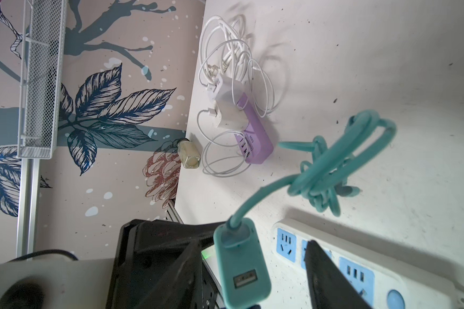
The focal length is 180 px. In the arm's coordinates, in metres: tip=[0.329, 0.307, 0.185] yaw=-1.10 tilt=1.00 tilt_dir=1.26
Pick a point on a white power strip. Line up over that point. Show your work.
White power strip: pixel (392, 285)
Where the gripper would land: (260, 247)
Gap right in the image ≈ 0.026 m
Gap up in the image ≈ -0.053 m
Image right, in the arm's axes = (cos(yaw), sin(yaw)) = (cos(-1.10), sin(-1.10)) = (0.454, -0.891)
Image up, in the arm's axes = (-sin(yaw), cos(yaw)) = (0.891, 0.454)
Move = gap right · image right + gap up · image up = 0.026 · (0.454, -0.891) + (-0.053) · (0.891, 0.454) = (-0.035, -0.047) m
New position = tip + move = (0.329, 0.307) + (-0.035, -0.047) = (0.294, 0.260) m
Distance to move = √((-0.035)² + (-0.047)²) = 0.059 m
Lined up to begin with (within 0.02 m)? 0.059 ≥ 0.02, so no
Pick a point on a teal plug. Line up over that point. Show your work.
Teal plug: pixel (241, 263)
Where the gripper would land: (260, 247)
Gap right in the image ≈ -0.006 m
Gap up in the image ≈ -0.007 m
Image right, in the arm's axes = (cos(yaw), sin(yaw)) = (cos(-1.10), sin(-1.10)) = (0.454, -0.891)
Image up, in the arm's axes = (-sin(yaw), cos(yaw)) = (0.891, 0.454)
Move = gap right · image right + gap up · image up = -0.006 · (0.454, -0.891) + (-0.007) · (0.891, 0.454) = (-0.009, 0.002) m
New position = tip + move = (0.329, 0.307) + (-0.009, 0.002) = (0.320, 0.309) m
Distance to move = √((-0.009)² + 0.002²) = 0.009 m
Lined up to begin with (within 0.02 m)? 0.009 < 0.02, so yes
